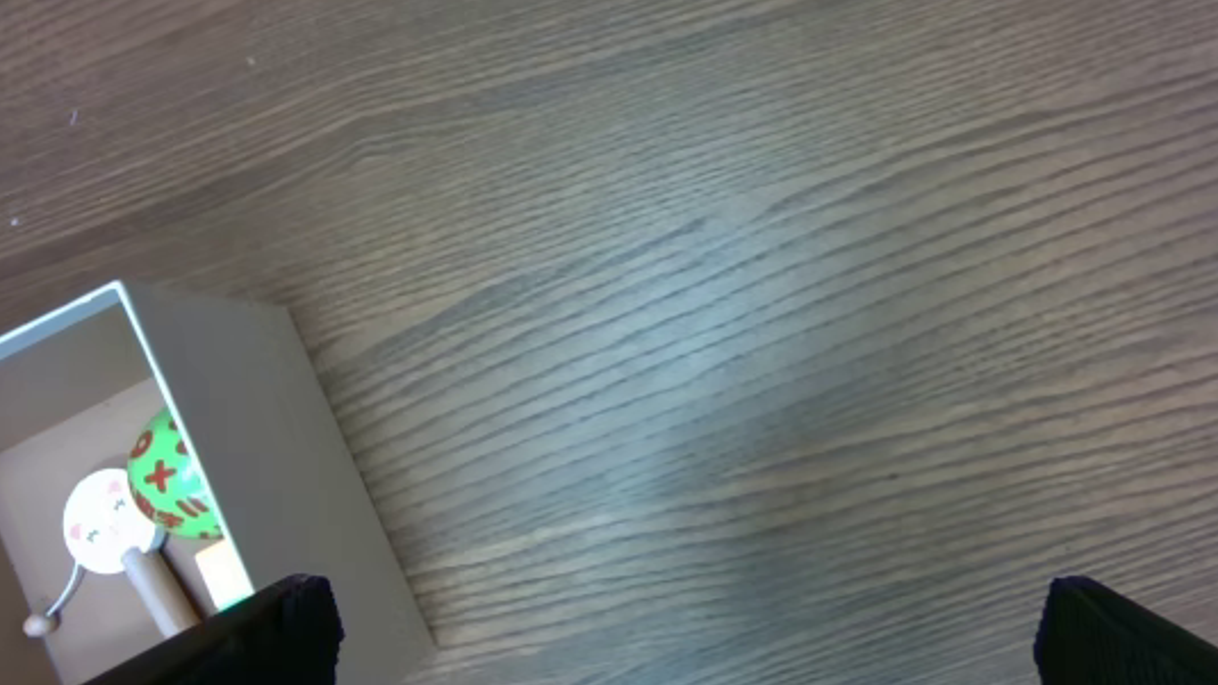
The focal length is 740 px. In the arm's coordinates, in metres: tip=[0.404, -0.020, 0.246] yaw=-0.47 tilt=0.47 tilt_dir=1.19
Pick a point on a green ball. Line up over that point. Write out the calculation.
Green ball: at (169, 490)
Going straight down, the gripper lands at: (703, 445)
Offset right in the image ≈ -0.216 m
Offset up in the image ≈ -0.017 m
Image right, in the arm's axes = (cos(yaw), sin(yaw)) = (cos(-0.47), sin(-0.47)) = (0.892, -0.453)
Image up, in the arm's axes = (-sin(yaw), cos(yaw)) = (0.453, 0.892)
Move = offset right * image right + offset up * image up = -0.216 * (0.892, -0.453) + (-0.017) * (0.453, 0.892) = (-0.200, 0.083) m
New position = tip + move = (0.404, -0.020) + (-0.200, 0.083) = (0.204, 0.063) m
Length of the move = sqrt((-0.200)^2 + 0.083^2) = 0.217 m
Lined up already (within 0.02 m)? 0.217 >= 0.02, so no
